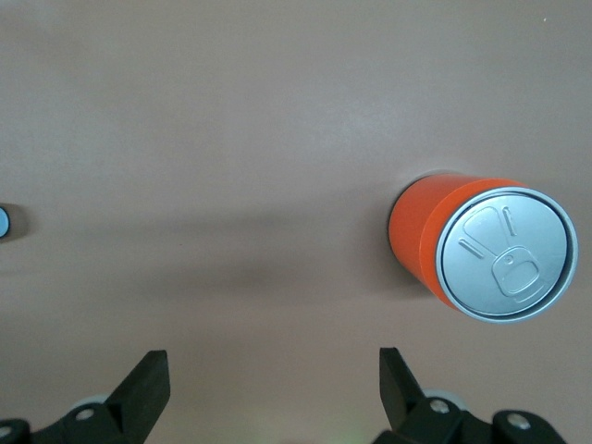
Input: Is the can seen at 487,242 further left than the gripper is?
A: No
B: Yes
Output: A
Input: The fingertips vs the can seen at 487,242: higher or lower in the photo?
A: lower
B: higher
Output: A
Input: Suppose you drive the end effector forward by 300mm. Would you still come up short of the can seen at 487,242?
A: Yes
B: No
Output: B
